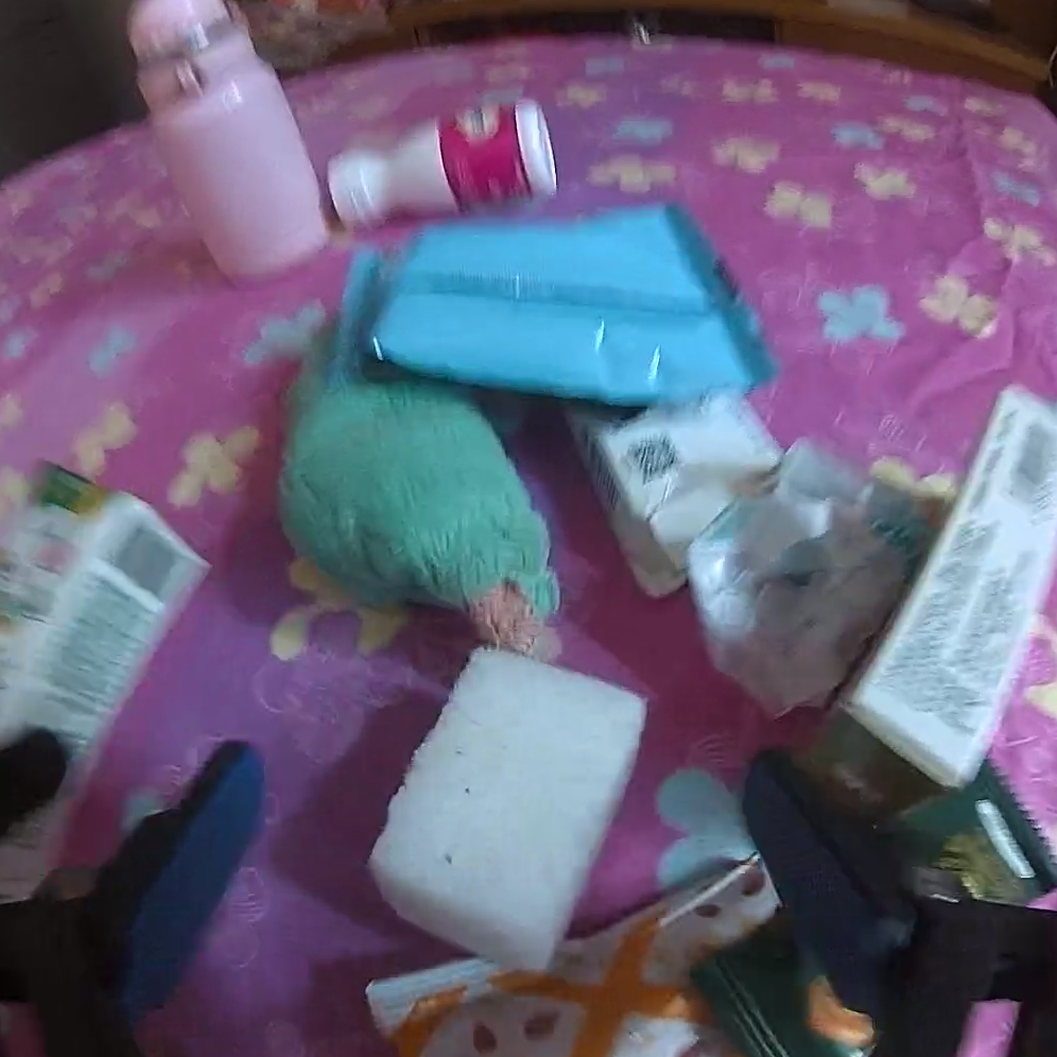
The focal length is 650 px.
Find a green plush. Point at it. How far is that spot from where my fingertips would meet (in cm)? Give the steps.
Where the fingertips would meet: at (502, 743), depth ≈ 12.9 cm
Green plush: at (400, 487), depth ≈ 14.3 cm
Ahead = object depth - fingertip depth = 14.3 - 12.9 = 1.4 cm
Right of the fingertips ≈ -2.2 cm
Down from the fingertips ≈ -5.3 cm
Straight-line distance = sqrt(ahead^2 + right^2 + down^2) = sqrt(1.4^2 + (-2.2)^2 + (-5.3)^2) = 5.9 cm
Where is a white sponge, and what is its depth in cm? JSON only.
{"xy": [500, 813], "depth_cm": 10.8}
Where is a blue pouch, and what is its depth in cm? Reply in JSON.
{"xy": [624, 310], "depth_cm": 16.9}
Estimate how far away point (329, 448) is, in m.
0.154
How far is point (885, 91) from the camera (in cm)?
34.8
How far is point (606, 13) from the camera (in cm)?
95.4
